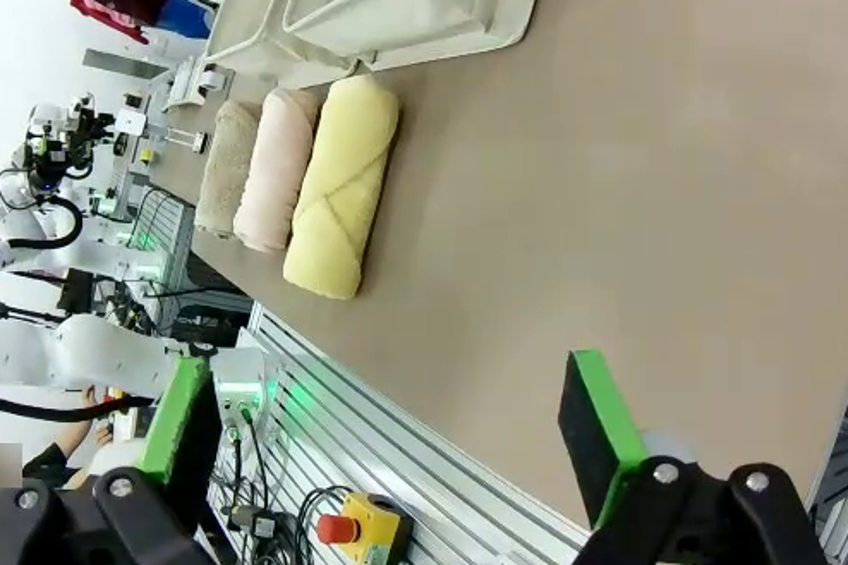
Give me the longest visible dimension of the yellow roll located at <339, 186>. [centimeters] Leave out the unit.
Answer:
22
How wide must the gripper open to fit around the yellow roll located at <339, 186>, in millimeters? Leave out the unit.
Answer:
79
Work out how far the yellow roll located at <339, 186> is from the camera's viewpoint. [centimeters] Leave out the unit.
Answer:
61
